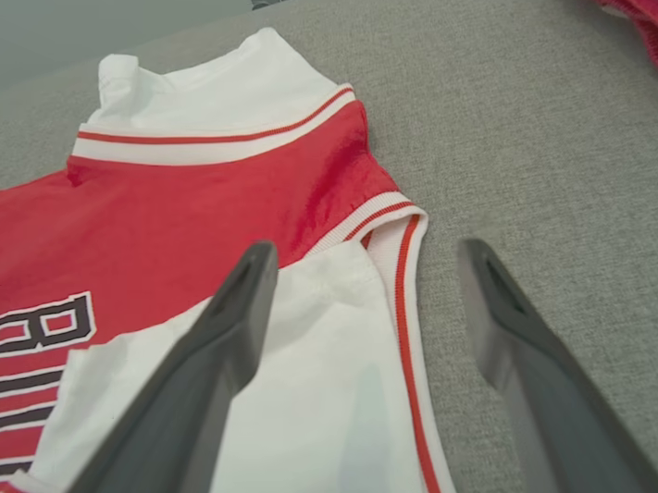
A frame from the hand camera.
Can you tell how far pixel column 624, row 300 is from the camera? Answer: 5.9in.
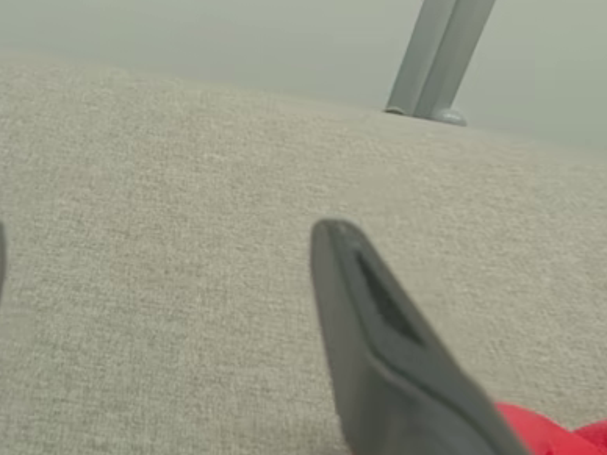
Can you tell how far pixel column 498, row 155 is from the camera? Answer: 17.4in.
